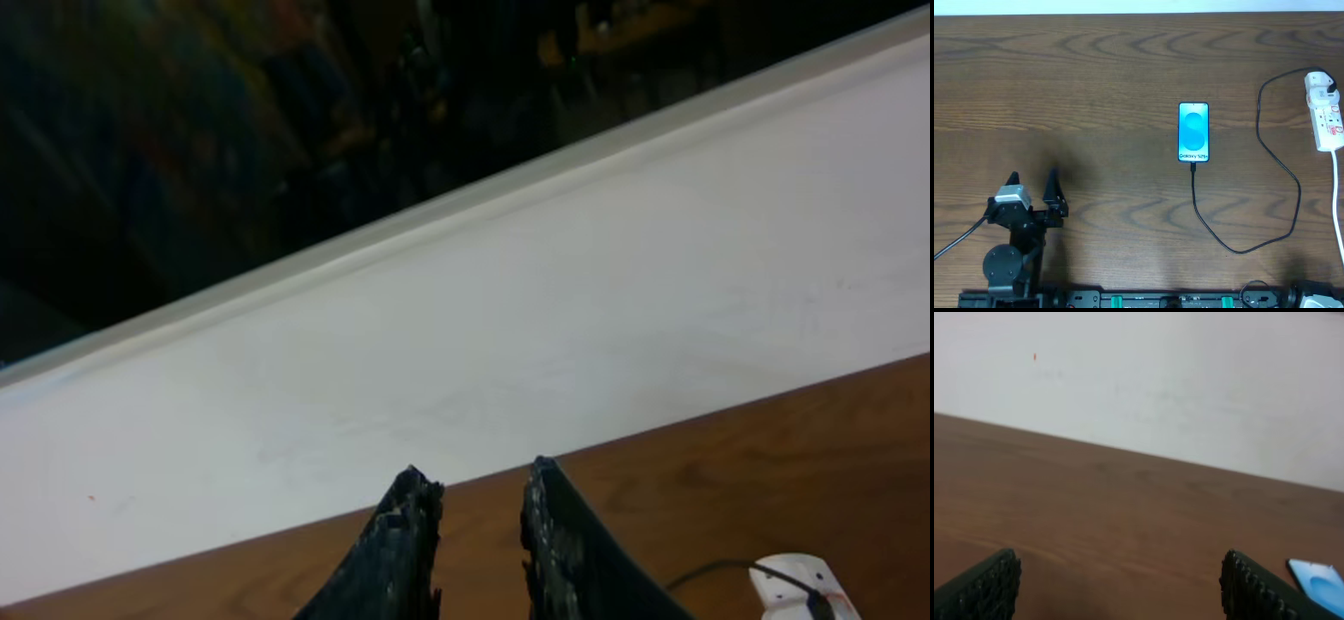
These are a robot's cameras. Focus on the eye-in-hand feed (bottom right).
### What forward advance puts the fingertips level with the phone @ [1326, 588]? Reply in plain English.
Along the gripper's pointing direction, the phone @ [1326, 588] lies ahead of the fingertips by 20 centimetres.

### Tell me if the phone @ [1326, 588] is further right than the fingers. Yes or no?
yes

